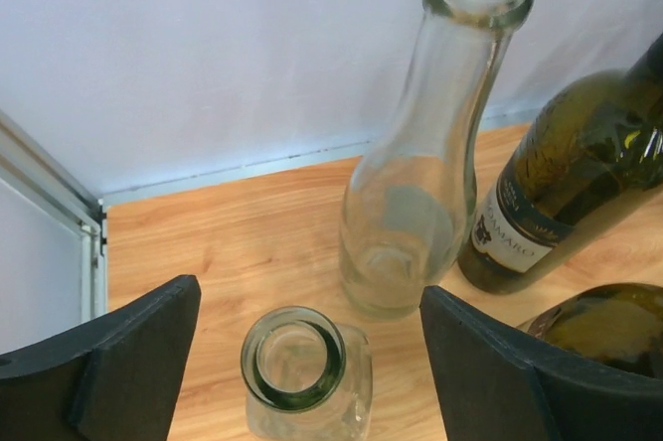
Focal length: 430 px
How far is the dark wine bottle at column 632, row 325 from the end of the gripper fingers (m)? 0.128 meters
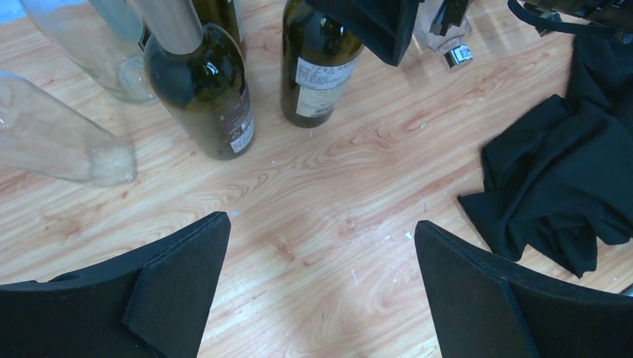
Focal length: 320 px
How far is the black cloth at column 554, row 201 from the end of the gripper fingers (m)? 0.396 meters
